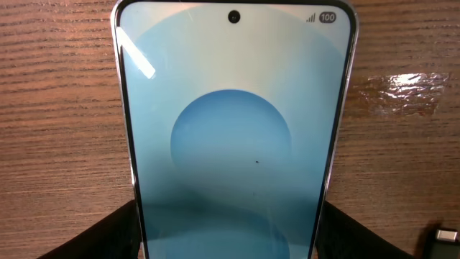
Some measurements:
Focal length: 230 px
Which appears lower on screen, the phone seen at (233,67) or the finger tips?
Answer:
The finger tips
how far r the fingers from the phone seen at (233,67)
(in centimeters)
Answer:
Approximately 5.9 centimeters
